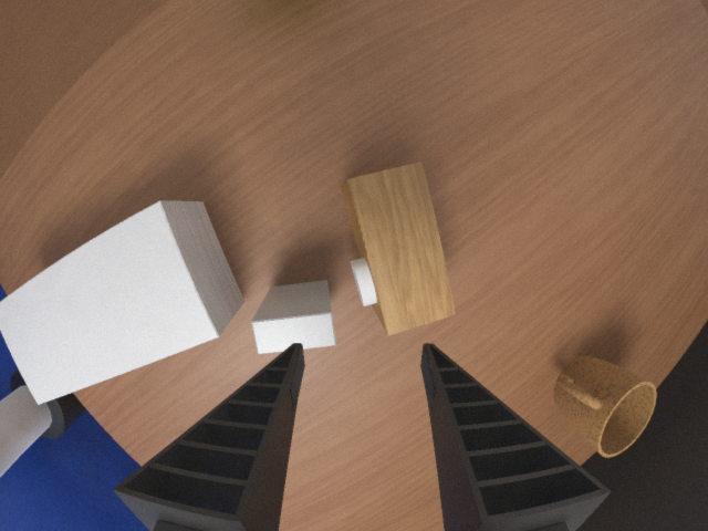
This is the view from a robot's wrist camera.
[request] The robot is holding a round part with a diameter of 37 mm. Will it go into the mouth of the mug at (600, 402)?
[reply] Yes.
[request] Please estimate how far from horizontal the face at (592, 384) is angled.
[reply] 86°.
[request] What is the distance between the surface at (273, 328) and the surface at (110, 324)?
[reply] 114 mm.
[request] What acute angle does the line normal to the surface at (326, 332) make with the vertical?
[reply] 1°.
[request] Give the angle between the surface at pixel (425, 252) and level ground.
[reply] 0°.
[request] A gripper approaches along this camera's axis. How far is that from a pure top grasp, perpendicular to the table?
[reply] 11°.
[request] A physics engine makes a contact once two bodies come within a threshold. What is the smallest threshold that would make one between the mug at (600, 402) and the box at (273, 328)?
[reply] 228 mm.
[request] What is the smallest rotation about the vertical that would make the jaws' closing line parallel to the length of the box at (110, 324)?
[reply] 21°.
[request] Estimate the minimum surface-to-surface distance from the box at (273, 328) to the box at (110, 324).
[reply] 24 mm.
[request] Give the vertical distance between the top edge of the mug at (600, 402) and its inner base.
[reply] 90 mm.
